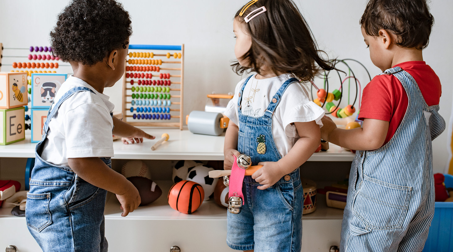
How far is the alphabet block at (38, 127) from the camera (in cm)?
120.4
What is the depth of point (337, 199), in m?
1.29
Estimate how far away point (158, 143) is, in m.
1.24
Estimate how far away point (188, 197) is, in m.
1.18
